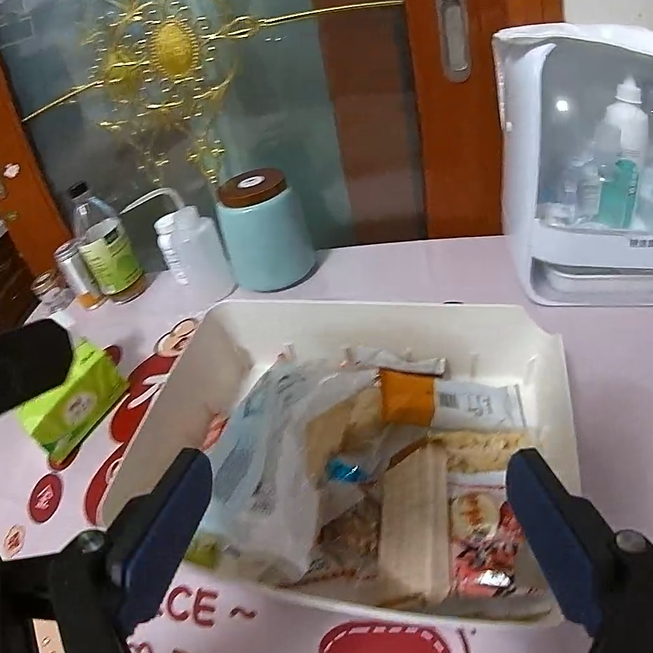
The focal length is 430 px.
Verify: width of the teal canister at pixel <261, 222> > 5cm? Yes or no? Yes
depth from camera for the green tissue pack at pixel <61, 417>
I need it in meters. About 0.377m
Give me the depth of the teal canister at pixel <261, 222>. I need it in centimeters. About 48.3cm
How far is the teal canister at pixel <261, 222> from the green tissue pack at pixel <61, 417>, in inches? About 12.8in
